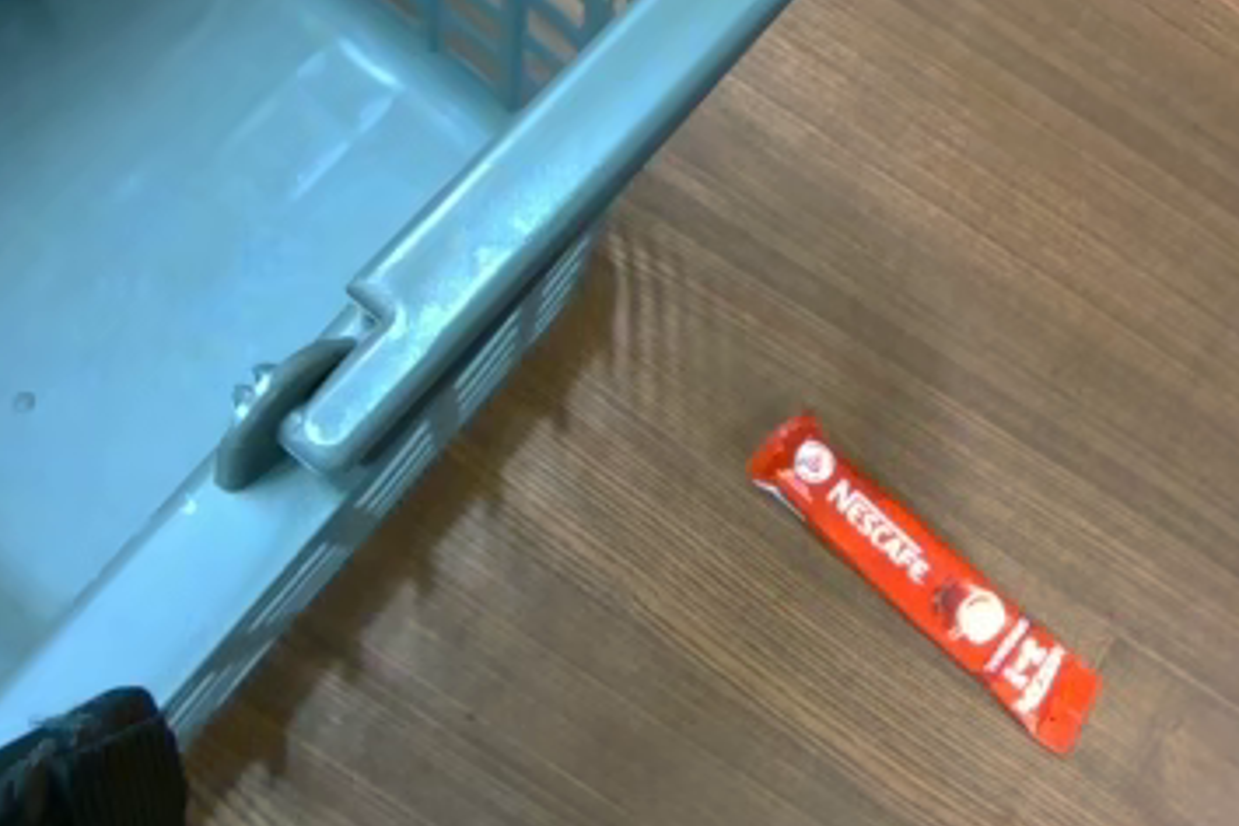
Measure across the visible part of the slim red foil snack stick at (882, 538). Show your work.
Physical size ≈ 15.7 cm
Edges: (770, 436), (1083, 722)
Size in pixels = sqrt((1083 - 770)^2 + (722 - 436)^2) = 424 px
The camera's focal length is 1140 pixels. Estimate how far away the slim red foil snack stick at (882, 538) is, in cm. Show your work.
Depth = focal length * physical size / size in pixels = 1140 * 15.7 / 424 = 42.2 cm
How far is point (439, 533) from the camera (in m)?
0.405
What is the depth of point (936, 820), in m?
0.406
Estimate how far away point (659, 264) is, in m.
0.444
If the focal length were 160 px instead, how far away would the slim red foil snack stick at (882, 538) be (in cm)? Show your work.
Depth = focal length * physical size / size in pixels = 160 * 15.7 / 424 = 5.9 cm
